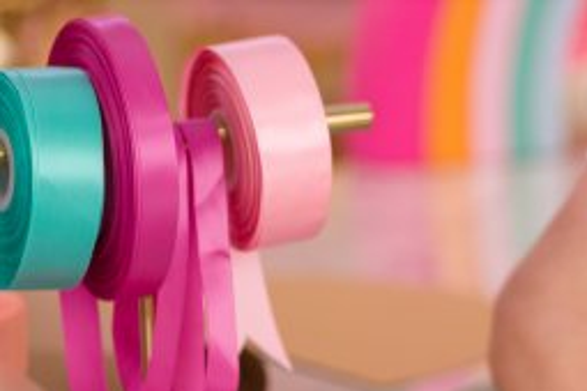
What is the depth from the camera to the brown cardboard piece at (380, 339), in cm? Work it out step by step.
Edges: (277, 323), (488, 344)
Actual size parallel to the image plane: about 14.8 cm
Size in the image = sqrt((488 - 277)^2 + (344 - 323)^2) = 212 px
Focal length: about 3810 px
Depth = focal length * actual size / size in the image = 3810 * 14.8 / 212 = 266.0 cm
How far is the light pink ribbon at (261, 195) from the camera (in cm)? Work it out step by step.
Edges: (205, 47), (286, 368)
Actual size parallel to the image plane: about 16.1 cm
Size in the image = sqrt((286 - 205)^2 + (368 - 47)^2) = 331 px
Depth = focal length * actual size / size in the image = 3810 * 16.1 / 331 = 185.3 cm
